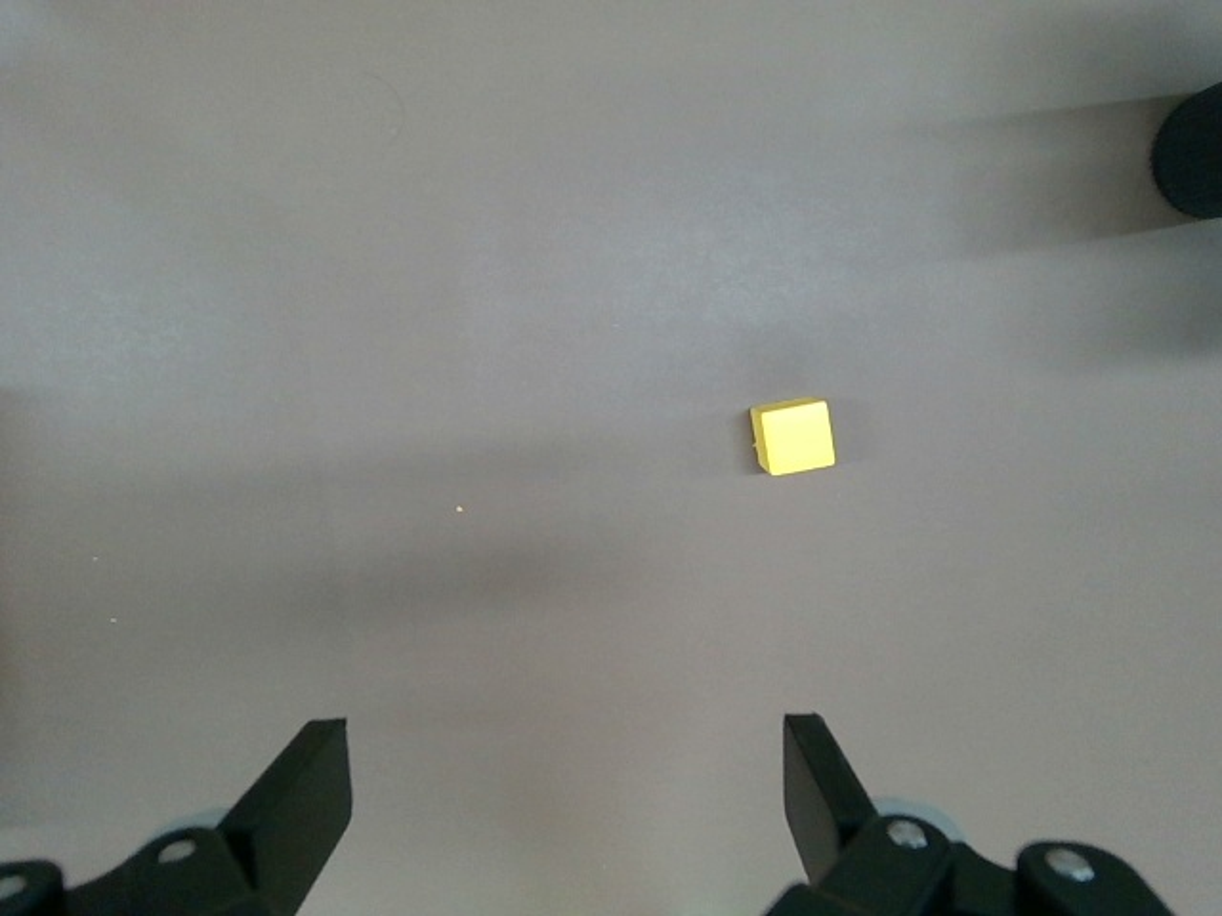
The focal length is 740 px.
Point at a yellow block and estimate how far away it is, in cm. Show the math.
Location: (795, 443)
Opposite edges: (755, 442), (832, 430)
Span in pixels = sqrt((832 - 755)**2 + (442 - 430)**2) = 78 px
Physical span ~ 5.8 cm
Depth = focal length * physical span / span in pixels = 740 * 5.8 / 78 = 55.0 cm
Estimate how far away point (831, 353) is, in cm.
59.1
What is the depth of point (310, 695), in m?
0.637
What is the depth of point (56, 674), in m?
0.635
